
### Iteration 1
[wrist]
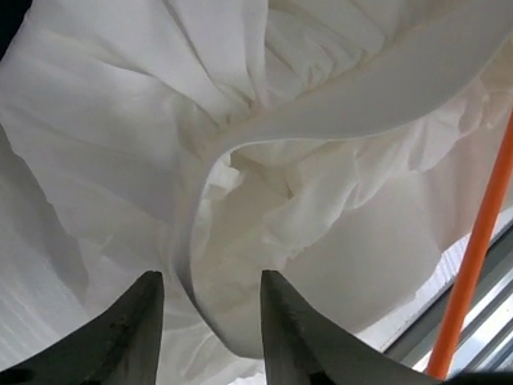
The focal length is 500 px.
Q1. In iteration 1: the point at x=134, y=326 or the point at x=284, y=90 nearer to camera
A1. The point at x=134, y=326.

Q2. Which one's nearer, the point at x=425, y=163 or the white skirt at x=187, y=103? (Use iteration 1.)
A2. The white skirt at x=187, y=103.


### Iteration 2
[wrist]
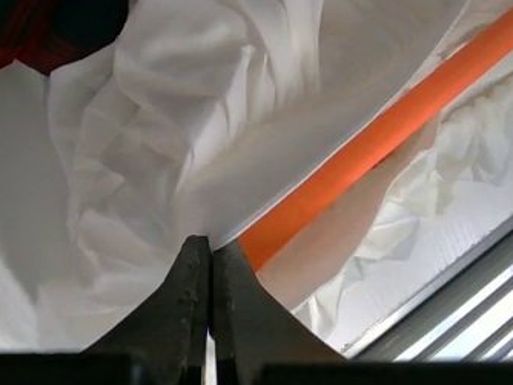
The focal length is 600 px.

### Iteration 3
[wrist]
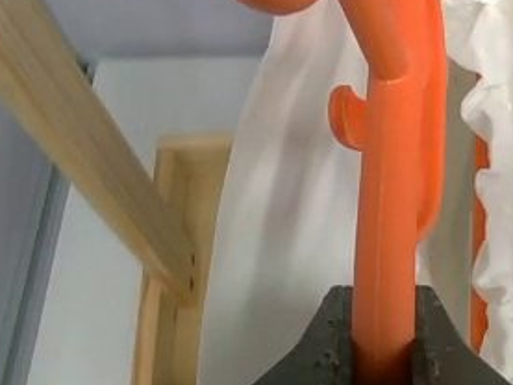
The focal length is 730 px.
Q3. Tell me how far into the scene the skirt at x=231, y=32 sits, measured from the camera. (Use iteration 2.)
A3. 7.5 inches.

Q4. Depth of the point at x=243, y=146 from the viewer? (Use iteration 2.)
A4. 7.0 inches.

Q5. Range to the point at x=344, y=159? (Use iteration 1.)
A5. 6.3 inches.

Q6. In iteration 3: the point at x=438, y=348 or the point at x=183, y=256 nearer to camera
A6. The point at x=438, y=348.

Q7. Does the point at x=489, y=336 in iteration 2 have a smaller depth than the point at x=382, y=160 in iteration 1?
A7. Nope.

